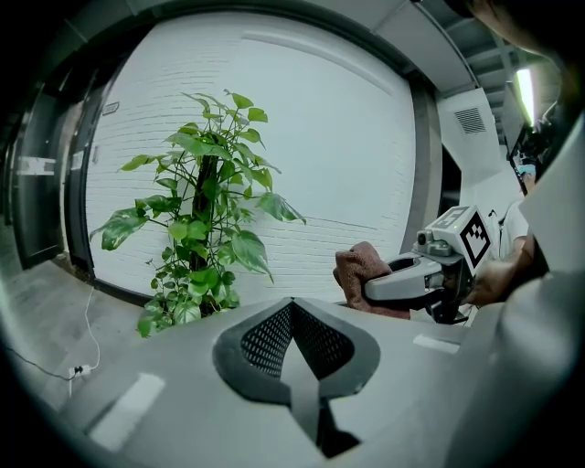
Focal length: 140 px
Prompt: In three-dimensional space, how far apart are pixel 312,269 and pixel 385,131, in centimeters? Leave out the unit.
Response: 157.8

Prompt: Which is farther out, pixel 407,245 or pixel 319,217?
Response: pixel 407,245

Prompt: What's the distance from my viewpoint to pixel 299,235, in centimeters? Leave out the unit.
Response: 108.1

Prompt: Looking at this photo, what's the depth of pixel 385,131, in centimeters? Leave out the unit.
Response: 107.3

